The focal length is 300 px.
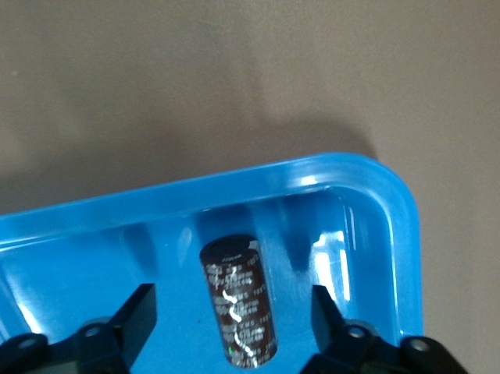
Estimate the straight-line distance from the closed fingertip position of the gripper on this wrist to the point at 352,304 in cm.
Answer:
6.7

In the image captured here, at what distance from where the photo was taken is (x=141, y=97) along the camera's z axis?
0.14 metres

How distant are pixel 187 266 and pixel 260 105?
0.09 meters

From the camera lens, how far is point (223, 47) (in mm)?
133

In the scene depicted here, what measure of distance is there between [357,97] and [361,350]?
10.5 centimetres

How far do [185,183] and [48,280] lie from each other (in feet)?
0.38

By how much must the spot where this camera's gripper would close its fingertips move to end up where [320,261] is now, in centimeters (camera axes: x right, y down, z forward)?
(4.7, -2.4, -0.2)

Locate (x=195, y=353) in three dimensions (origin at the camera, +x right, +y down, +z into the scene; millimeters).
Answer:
(-35, 100, 183)

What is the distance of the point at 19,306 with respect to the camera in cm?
17.4

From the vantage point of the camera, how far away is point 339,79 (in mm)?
136

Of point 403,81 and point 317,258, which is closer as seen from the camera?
point 403,81

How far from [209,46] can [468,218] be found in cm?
15.5

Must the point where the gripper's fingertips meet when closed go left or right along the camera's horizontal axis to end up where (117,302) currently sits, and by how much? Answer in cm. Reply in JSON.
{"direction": "left", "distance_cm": 6.7}

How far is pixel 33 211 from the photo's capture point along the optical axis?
0.408 feet

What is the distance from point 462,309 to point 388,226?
0.10m

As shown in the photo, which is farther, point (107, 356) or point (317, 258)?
point (317, 258)

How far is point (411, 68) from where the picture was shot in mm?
134

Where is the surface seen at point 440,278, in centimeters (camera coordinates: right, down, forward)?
(10.4, 4.9, 16.7)

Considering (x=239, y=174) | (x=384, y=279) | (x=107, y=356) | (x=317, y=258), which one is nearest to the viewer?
(x=107, y=356)

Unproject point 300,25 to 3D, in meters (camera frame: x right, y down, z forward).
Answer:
(0.021, -0.071, 0.130)

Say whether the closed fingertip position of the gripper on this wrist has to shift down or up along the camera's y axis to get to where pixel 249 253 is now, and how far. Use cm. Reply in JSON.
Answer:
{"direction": "up", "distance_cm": 3.4}

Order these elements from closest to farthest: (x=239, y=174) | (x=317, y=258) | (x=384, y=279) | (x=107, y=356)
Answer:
(x=107, y=356), (x=239, y=174), (x=384, y=279), (x=317, y=258)

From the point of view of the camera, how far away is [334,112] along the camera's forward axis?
0.14 metres

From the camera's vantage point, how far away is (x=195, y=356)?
18.4cm

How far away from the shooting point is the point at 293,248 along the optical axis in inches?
6.29

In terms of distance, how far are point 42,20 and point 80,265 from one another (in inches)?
4.76
